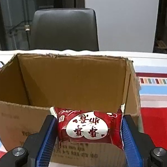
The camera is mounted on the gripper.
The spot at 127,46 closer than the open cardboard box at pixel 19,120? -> no
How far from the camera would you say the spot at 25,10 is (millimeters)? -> 1433 millimeters
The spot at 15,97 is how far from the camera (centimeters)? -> 33.5 centimeters
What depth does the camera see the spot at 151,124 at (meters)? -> 0.355 meters
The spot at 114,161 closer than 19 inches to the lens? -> yes
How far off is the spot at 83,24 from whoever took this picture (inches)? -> 34.0 inches
